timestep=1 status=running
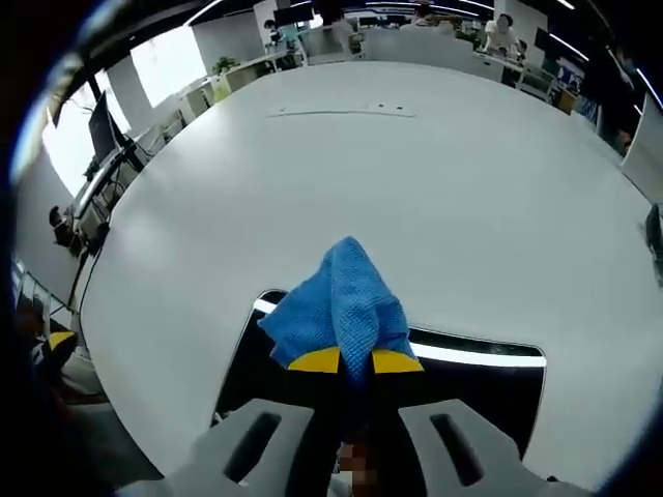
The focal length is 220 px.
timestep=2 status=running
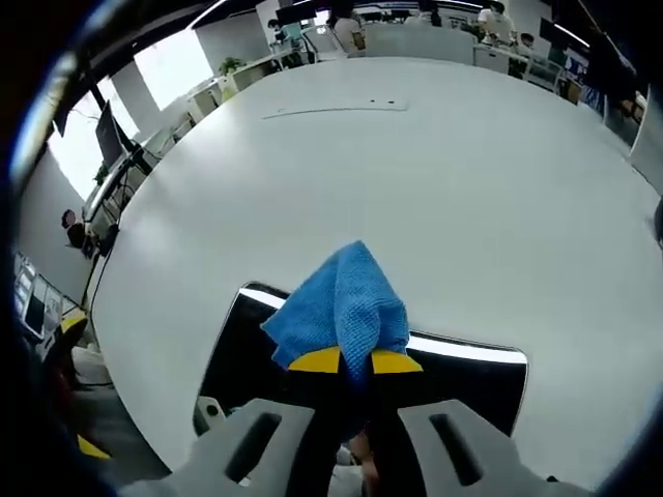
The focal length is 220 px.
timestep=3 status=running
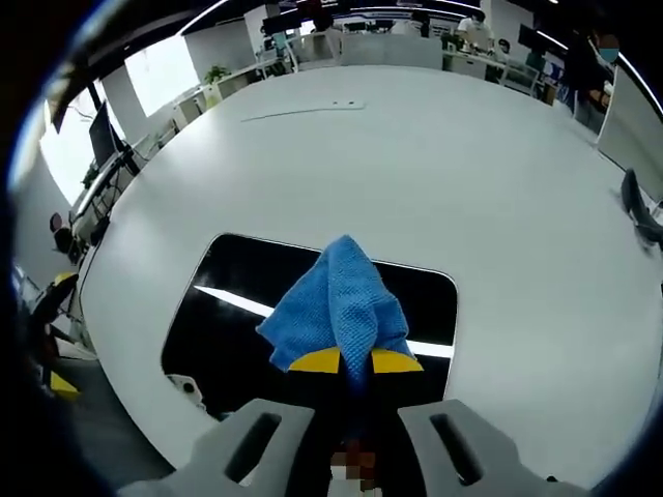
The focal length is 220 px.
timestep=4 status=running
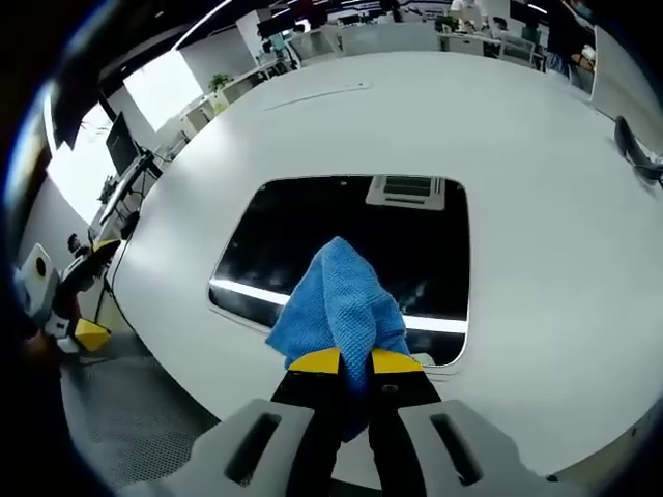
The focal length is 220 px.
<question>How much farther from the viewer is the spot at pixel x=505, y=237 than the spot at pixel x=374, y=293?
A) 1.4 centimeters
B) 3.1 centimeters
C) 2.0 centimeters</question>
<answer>B) 3.1 centimeters</answer>
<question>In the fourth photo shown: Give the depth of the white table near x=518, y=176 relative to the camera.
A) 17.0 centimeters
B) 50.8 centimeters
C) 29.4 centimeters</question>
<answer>A) 17.0 centimeters</answer>
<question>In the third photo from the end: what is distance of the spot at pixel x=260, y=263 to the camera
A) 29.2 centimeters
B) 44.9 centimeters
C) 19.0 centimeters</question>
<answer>C) 19.0 centimeters</answer>
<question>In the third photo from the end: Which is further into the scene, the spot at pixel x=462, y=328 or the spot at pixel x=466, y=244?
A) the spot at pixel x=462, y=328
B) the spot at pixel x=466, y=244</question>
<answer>B) the spot at pixel x=466, y=244</answer>
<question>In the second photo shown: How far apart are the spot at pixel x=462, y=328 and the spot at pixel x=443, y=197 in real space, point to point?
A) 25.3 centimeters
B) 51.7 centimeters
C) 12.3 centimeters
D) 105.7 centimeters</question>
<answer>C) 12.3 centimeters</answer>
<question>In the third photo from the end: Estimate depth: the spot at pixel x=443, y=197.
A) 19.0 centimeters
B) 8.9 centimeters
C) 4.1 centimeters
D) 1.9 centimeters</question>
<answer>A) 19.0 centimeters</answer>
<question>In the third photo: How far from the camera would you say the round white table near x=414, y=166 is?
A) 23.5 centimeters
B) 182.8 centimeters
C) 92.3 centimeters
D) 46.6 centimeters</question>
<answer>A) 23.5 centimeters</answer>
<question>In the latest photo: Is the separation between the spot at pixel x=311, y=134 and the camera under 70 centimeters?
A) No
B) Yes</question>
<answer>B) Yes</answer>
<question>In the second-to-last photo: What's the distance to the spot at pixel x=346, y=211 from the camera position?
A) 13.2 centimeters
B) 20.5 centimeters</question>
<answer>B) 20.5 centimeters</answer>
